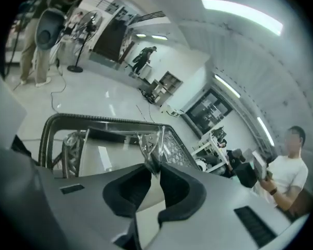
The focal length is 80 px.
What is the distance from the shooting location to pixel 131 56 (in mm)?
4379

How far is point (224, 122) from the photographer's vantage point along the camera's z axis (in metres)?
3.625

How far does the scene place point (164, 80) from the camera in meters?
3.011

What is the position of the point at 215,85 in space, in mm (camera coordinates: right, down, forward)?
(3356, -2244, 3537)

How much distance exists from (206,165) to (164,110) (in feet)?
7.167

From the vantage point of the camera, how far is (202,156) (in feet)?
5.630

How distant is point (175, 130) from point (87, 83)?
2.771 meters

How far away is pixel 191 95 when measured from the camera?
3568 millimetres

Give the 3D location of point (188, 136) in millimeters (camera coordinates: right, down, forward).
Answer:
(1285, 498, 3040)

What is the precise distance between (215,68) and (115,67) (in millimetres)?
4071

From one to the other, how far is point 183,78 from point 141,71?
81.46 inches

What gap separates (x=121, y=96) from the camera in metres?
1.802

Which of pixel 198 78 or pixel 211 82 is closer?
pixel 198 78

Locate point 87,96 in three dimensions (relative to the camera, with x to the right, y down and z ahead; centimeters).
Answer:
(-122.6, -49.9, 108.0)

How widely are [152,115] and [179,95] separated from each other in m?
1.667

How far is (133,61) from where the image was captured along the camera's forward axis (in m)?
2.926

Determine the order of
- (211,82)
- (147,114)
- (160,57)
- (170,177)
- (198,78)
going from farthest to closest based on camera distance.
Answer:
(211,82), (160,57), (198,78), (147,114), (170,177)

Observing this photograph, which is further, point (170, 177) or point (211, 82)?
point (211, 82)

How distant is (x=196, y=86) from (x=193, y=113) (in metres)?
2.018

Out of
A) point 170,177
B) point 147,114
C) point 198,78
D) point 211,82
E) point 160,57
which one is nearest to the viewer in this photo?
point 170,177

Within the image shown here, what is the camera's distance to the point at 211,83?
3.652 m

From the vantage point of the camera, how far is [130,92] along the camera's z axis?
2259mm
